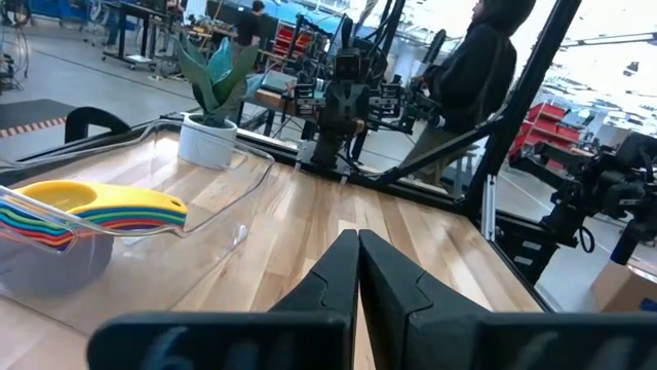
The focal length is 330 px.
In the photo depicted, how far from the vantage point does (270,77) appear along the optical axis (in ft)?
6.898

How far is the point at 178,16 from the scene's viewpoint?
464.9 cm

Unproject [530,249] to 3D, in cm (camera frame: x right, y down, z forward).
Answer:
(49.4, 15.2, 81.7)

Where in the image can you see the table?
(400, 247)

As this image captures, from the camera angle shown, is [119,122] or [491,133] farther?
[491,133]

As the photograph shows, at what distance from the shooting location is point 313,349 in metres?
0.036

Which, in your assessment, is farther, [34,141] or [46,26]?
[46,26]

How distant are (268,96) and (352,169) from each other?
1.149m

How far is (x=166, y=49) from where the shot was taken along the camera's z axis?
4.810 metres

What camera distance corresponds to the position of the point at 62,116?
9.022 ft

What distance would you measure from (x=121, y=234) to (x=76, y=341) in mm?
84

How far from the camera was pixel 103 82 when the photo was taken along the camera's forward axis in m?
3.781

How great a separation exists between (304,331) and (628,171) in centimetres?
92.6

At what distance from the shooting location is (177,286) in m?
0.332

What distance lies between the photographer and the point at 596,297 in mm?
2677

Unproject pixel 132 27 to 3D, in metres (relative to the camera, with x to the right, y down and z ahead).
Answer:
(-2.825, -2.293, 4.710)

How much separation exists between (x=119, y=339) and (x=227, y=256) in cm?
38.2

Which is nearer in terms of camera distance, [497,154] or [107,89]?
[497,154]
